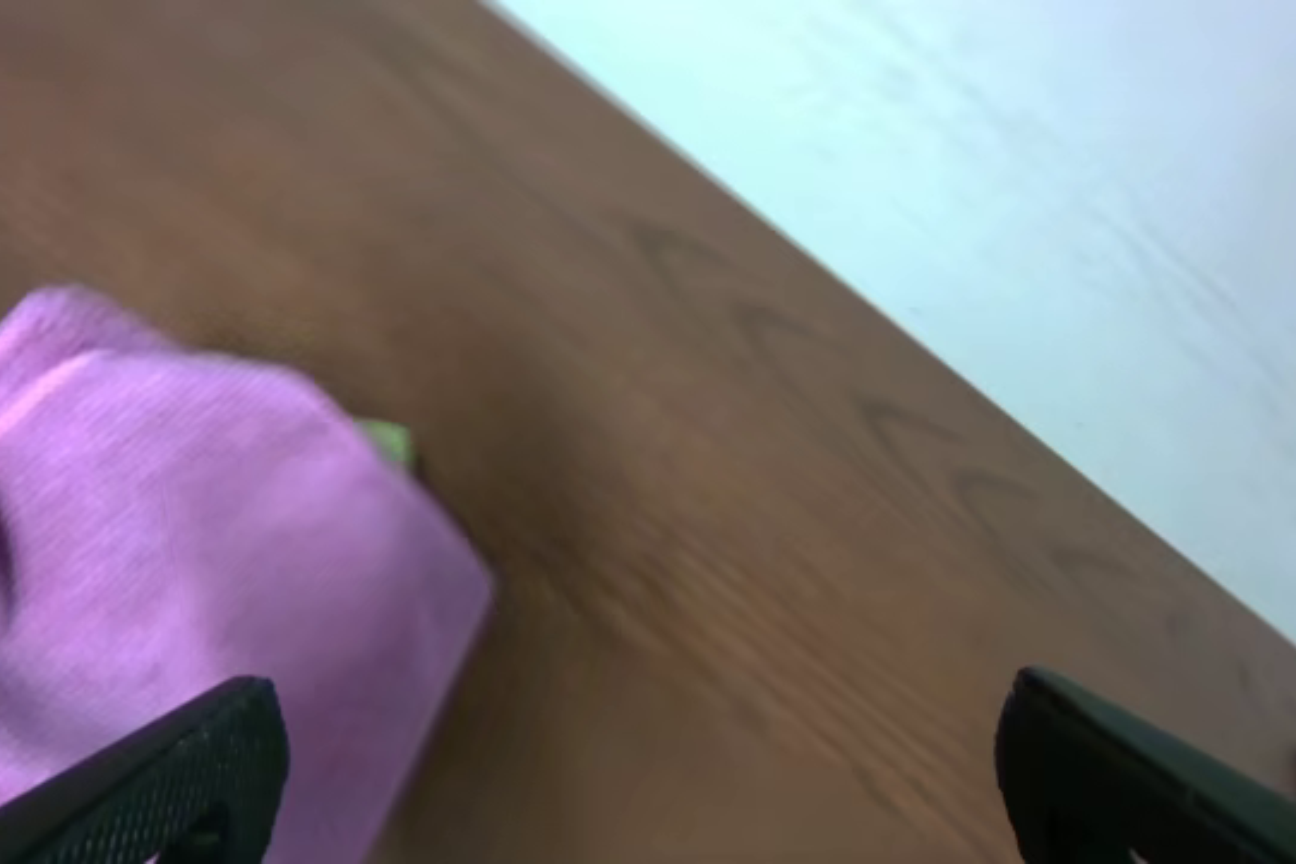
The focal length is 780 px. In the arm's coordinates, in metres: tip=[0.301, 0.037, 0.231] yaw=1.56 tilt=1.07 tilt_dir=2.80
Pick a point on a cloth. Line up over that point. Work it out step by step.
Cloth: pixel (145, 577)
Where the gripper would land: (343, 796)
Error right in the image ≈ -0.059 m
Error up in the image ≈ 0.046 m
Image right, in the arm's axes = (cos(yaw), sin(yaw)) = (cos(1.56), sin(1.56)) = (0.011, 1.000)
Image up, in the arm's axes = (-sin(yaw), cos(yaw)) = (-1.000, 0.011)
Move = error right · image right + error up · image up = -0.059 · (0.011, 1.000) + 0.046 · (-1.000, 0.011) = (-0.047, -0.058) m
Target = tip + move = (0.301, 0.037) + (-0.047, -0.058) = (0.254, -0.021) m
Distance to move = √((-0.047)² + (-0.058)²) = 0.075 m
Lined up to begin with (within 0.02 m)? 0.075 ≥ 0.02, so no
